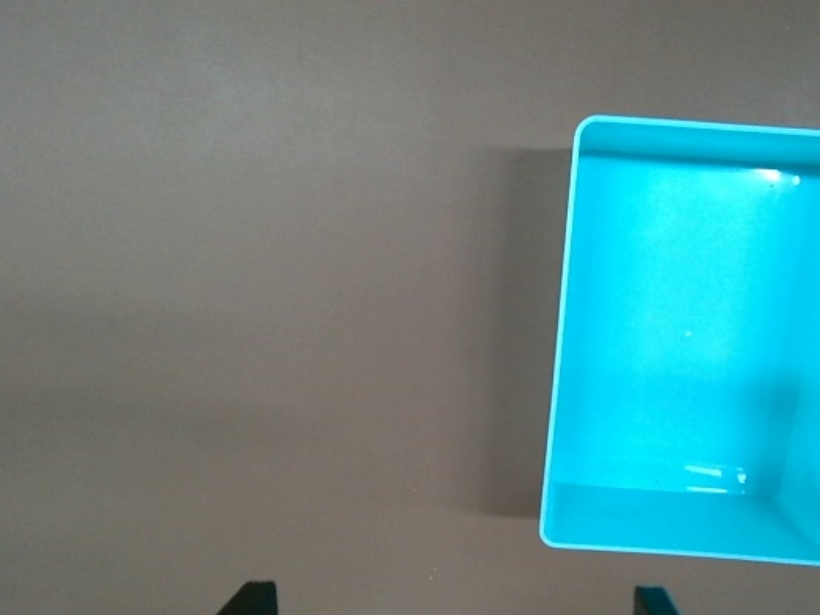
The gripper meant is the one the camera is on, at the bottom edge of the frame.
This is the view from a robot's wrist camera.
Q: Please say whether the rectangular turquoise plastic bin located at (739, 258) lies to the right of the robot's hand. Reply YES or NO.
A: YES
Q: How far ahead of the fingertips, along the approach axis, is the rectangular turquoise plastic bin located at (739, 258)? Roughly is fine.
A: around 0.37 m
